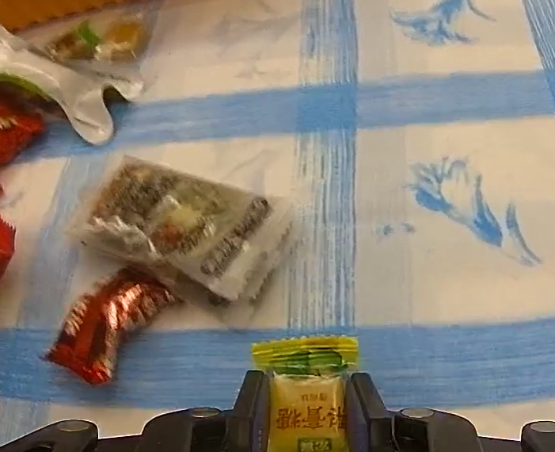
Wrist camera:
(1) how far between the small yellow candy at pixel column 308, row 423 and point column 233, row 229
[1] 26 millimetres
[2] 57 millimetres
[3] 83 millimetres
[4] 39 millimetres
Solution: [3] 83 millimetres
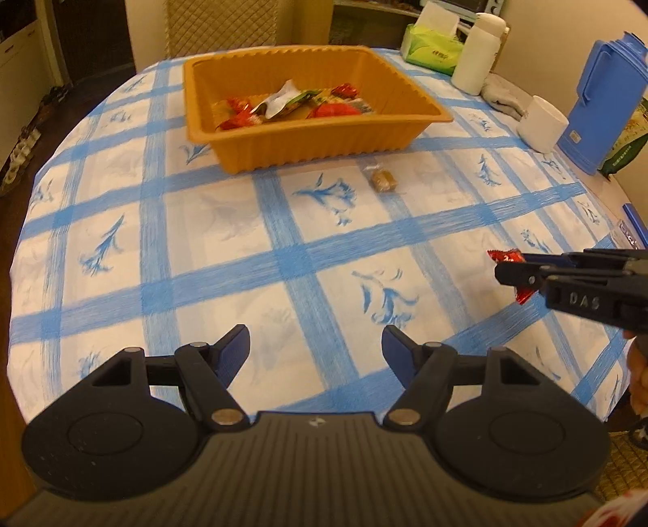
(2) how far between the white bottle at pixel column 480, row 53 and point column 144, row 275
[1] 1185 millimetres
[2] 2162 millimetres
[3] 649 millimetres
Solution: [3] 649 millimetres
